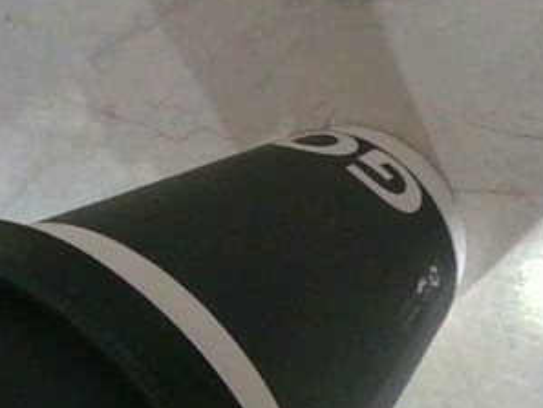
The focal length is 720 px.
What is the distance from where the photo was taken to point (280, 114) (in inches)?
8.15

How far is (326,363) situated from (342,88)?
97mm

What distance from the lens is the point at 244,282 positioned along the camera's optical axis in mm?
111

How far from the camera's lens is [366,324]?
12.5cm

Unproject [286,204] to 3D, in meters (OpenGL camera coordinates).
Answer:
(0.003, 0.000, -0.134)

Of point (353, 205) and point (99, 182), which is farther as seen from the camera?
point (99, 182)

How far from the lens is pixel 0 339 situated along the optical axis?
3.93 inches

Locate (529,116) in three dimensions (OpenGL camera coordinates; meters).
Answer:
(0.059, 0.020, -0.161)

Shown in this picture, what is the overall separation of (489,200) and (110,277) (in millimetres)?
107

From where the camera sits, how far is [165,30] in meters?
0.224

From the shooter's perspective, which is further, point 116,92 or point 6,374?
point 116,92

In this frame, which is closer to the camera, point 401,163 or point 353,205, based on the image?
point 353,205

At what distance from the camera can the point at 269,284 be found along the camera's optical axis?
114 mm

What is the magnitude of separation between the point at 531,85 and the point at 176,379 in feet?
0.353

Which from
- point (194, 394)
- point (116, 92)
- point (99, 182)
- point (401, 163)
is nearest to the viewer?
point (194, 394)

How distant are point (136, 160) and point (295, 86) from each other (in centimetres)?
7.8

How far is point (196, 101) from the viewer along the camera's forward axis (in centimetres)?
22.7

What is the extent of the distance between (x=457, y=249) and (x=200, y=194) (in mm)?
74

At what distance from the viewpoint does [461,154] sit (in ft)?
0.575

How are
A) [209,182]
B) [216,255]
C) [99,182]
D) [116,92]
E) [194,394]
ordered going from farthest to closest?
[99,182]
[116,92]
[209,182]
[216,255]
[194,394]

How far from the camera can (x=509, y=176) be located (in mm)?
169

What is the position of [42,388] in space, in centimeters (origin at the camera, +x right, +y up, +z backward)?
(-2.9, -2.4, -9.5)

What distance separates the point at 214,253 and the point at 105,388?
0.090ft
